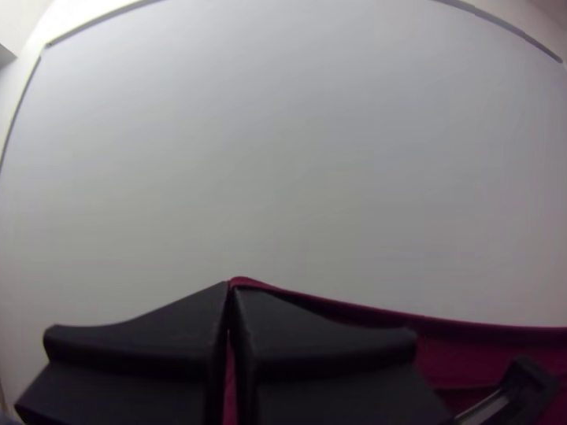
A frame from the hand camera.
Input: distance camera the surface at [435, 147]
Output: Roughly 0.347 meters.
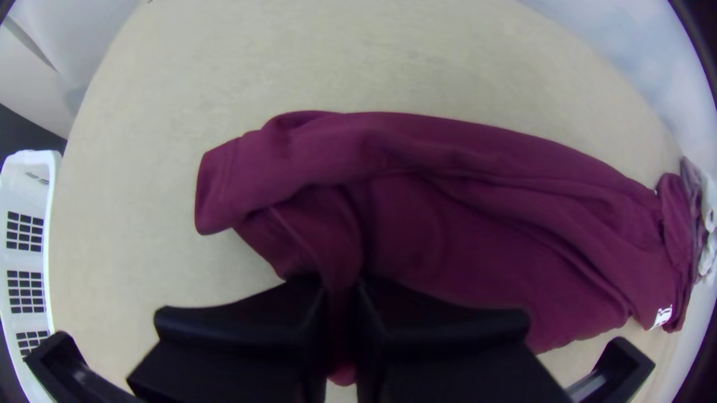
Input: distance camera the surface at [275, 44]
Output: Roughly 0.140 meters.
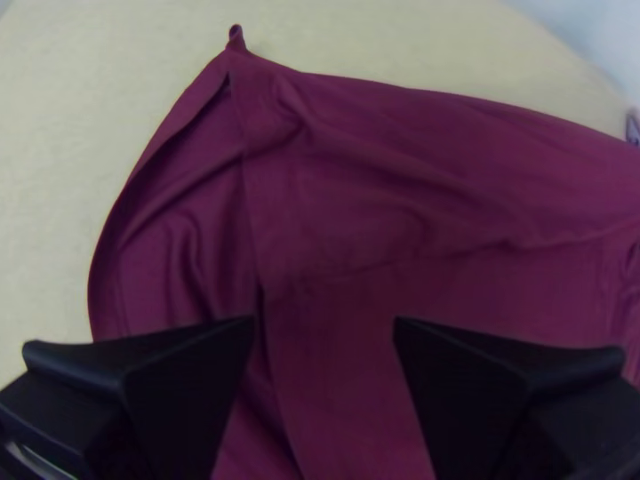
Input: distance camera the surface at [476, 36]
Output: Roughly 0.230 meters.
